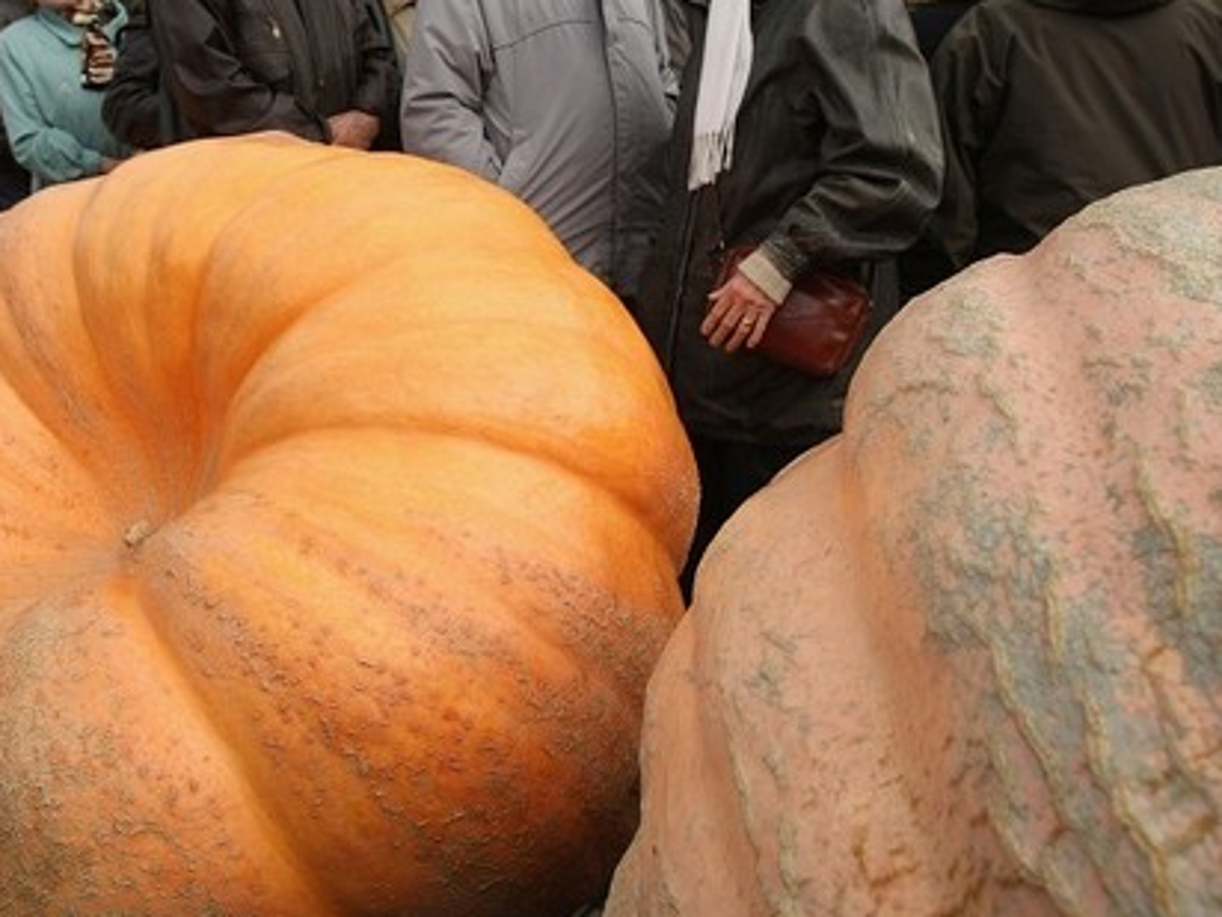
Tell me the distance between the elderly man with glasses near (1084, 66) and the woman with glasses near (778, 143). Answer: approx. 2.1 feet
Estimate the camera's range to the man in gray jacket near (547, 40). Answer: approx. 8.7 feet
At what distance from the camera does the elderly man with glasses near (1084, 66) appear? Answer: approx. 8.9 feet
